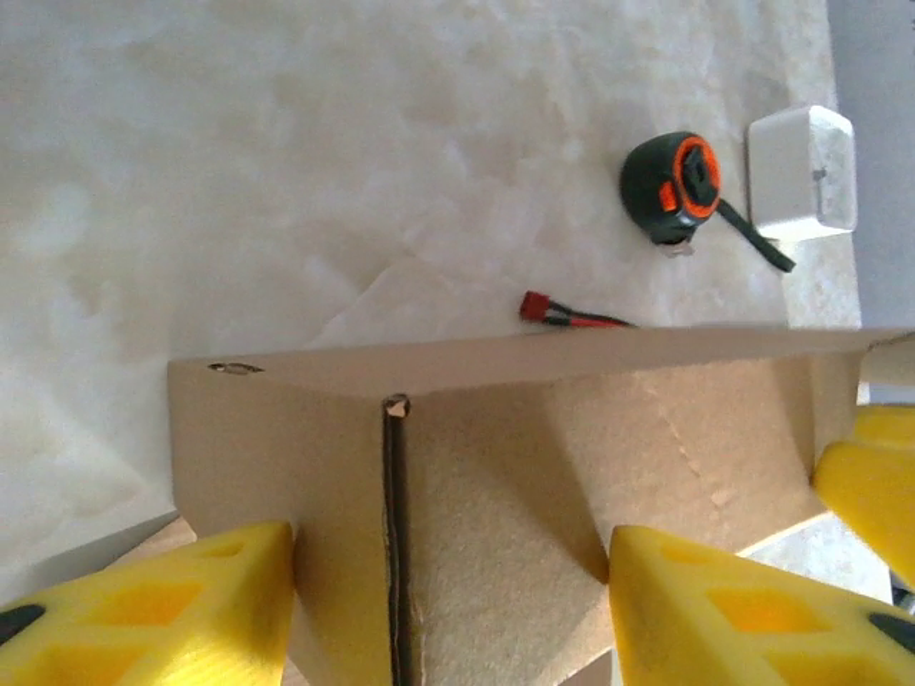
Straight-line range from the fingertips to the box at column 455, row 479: 26 mm.
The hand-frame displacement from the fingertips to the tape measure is 117 mm right, 24 mm up and 240 mm forward.
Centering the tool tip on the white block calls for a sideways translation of 236 mm right.
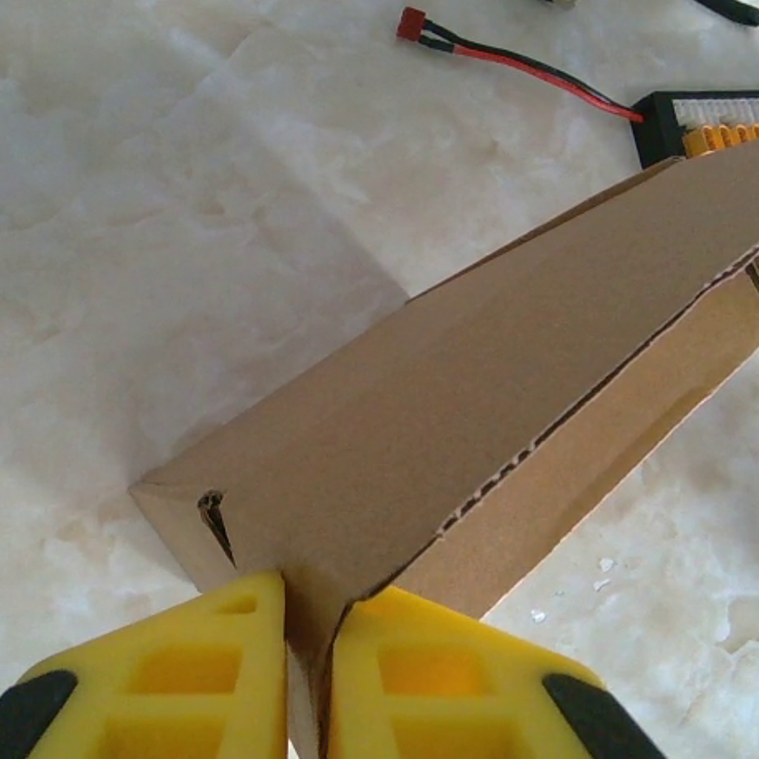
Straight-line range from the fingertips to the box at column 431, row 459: 28 mm.
